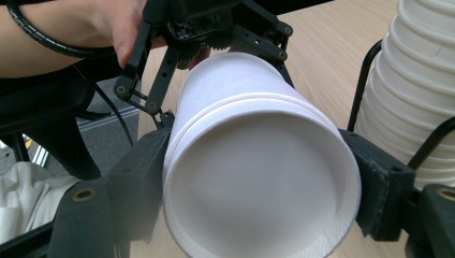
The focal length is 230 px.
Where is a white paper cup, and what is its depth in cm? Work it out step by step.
Location: (261, 199)
Edge pixels: (166, 154), (351, 154)
Size in the image = 351 - 166 = 185 px
Actual size ≈ 5.8 cm
Depth = focal length × actual size / size in the image = 230 × 5.8 / 185 = 7.2 cm
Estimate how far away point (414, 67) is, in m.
0.136
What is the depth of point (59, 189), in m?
0.351
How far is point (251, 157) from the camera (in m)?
0.073
